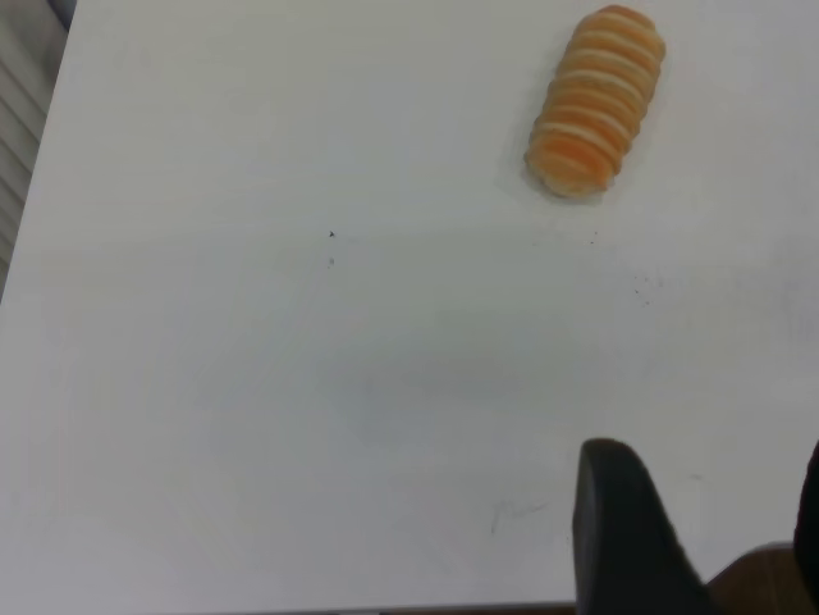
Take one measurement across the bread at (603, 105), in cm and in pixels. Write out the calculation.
Real span ≈ 6.3 cm
Opposite edges: (550, 84), (640, 120)
Span in pixels = √((640 − 550)² + (120 − 84)²) = 97 px
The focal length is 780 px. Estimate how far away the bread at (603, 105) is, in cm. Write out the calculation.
Depth = focal length × real span ÷ span in pixels = 780 × 6.3 ÷ 97 = 50.7 cm
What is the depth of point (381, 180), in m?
0.525
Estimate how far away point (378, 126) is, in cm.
54.7
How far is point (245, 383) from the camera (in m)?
0.465
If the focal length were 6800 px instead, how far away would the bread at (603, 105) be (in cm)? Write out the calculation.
Depth = focal length × real span ÷ span in pixels = 6800 × 6.3 ÷ 97 = 441.6 cm
